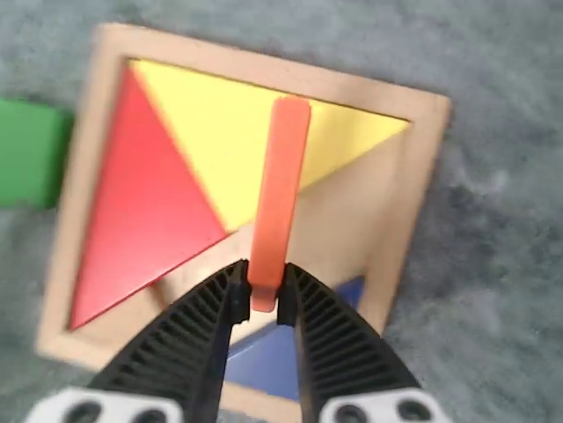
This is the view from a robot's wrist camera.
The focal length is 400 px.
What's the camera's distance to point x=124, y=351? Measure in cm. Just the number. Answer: 8.6
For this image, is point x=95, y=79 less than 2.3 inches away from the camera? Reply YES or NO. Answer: NO
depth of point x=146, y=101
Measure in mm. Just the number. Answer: 141
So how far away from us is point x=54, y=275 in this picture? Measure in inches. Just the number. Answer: 5.9
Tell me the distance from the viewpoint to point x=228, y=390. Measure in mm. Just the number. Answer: 145
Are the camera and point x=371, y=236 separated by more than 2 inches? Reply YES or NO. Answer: YES
